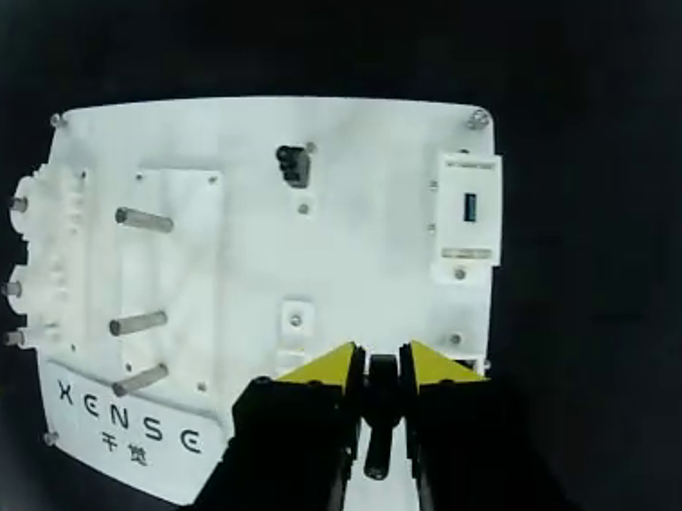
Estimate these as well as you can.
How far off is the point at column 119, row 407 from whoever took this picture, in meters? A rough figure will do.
Roughly 0.20 meters.

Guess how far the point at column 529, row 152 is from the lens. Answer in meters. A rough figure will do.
Roughly 0.18 meters.

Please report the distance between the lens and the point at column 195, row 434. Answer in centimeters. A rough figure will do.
Roughly 19 centimeters.

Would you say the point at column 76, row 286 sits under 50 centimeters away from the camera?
Yes.

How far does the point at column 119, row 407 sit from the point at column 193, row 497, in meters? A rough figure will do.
Roughly 0.07 meters.

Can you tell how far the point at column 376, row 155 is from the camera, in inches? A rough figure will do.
Roughly 7 inches.

